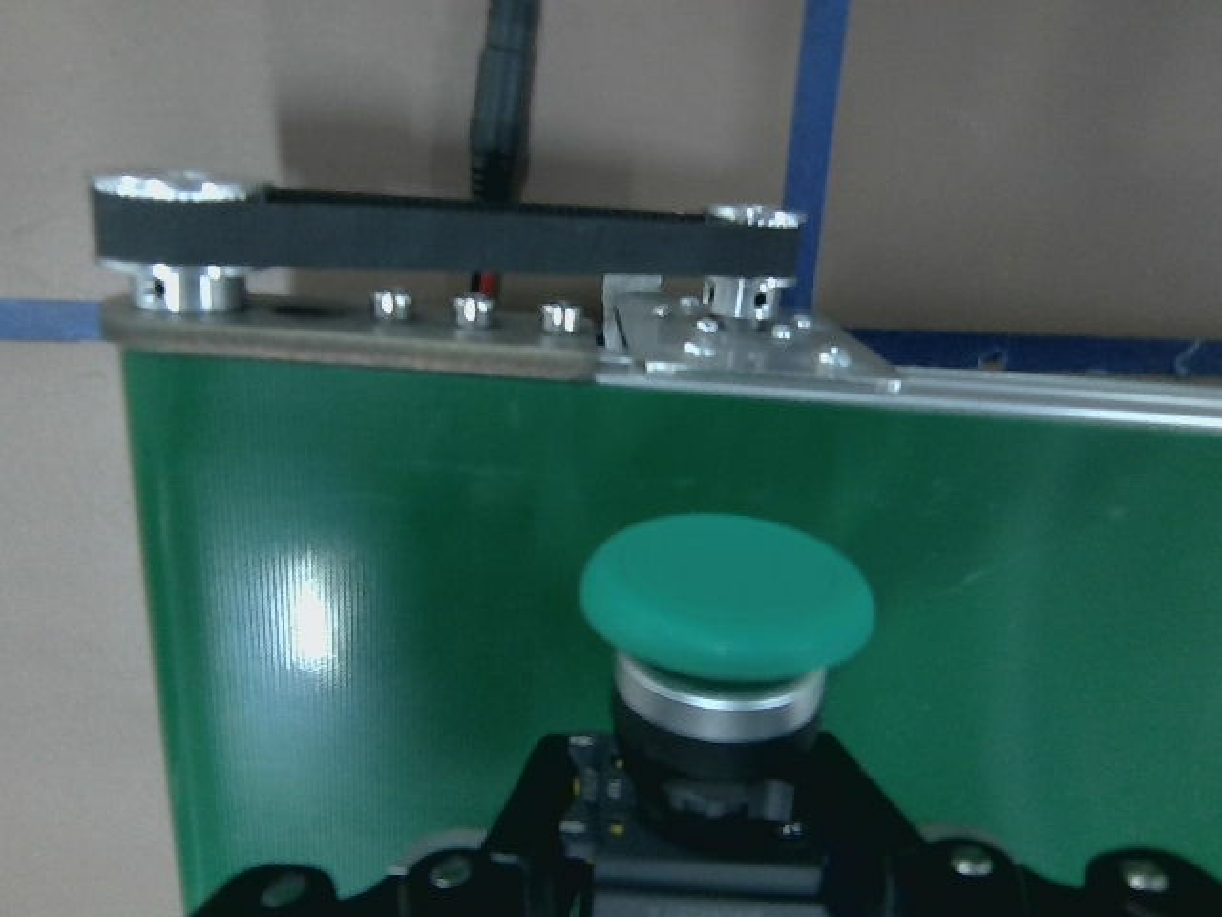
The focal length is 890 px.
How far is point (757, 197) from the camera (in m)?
0.209
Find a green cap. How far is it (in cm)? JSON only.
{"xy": [711, 597], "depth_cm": 12.4}
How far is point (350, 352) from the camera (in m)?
0.144
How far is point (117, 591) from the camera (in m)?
0.236
